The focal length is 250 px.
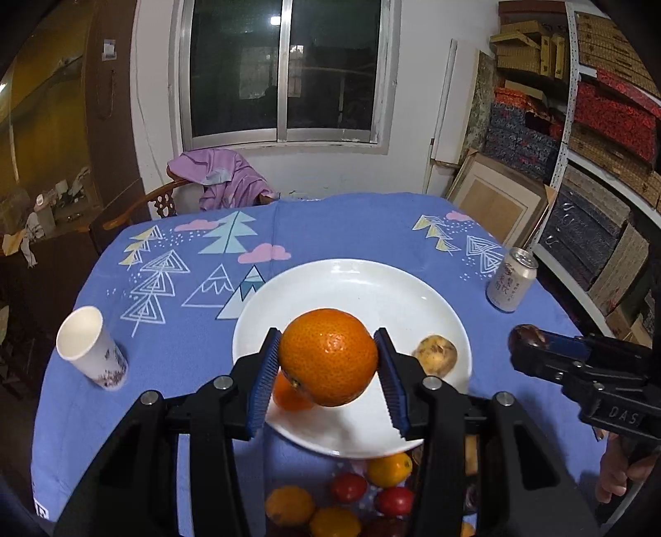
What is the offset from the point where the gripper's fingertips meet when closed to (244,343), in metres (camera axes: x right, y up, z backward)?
(-0.084, -0.038, -0.114)

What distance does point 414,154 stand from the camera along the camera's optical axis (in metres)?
1.333

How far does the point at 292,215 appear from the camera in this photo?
1.668 feet

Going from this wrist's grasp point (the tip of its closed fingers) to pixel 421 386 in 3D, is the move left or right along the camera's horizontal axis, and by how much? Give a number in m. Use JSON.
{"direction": "right", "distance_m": 0.032}

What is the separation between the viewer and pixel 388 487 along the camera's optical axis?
0.148 m

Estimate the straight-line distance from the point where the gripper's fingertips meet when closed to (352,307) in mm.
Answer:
195

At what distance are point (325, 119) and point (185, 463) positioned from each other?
150.4cm

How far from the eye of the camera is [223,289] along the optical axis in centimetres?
34.2

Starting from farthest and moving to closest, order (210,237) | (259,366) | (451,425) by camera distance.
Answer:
(210,237) → (259,366) → (451,425)

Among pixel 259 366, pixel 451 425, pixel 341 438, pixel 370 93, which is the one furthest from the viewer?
pixel 370 93

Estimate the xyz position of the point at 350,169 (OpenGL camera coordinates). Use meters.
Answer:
(0.129, 0.572, -1.338)

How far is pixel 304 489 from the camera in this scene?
0.159 metres

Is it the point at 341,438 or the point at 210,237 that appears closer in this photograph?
the point at 341,438

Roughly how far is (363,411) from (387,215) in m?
0.426

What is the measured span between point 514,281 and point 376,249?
0.240 m

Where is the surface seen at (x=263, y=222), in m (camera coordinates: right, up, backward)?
(-0.124, 0.097, -0.478)

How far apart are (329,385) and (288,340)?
25 mm

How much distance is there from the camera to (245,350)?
0.784 feet

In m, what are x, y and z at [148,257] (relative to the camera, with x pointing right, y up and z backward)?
(-0.324, 0.027, -0.381)

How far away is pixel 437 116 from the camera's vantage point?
1.178 m

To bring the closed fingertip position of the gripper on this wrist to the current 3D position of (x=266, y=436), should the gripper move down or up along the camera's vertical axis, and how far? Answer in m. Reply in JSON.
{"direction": "down", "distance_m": 0.118}

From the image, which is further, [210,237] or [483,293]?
[210,237]

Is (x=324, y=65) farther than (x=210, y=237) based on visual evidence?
Yes

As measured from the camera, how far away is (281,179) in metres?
1.302

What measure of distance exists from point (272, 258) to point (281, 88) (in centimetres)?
115.3

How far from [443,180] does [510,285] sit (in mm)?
1375

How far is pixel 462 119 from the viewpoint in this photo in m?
1.173
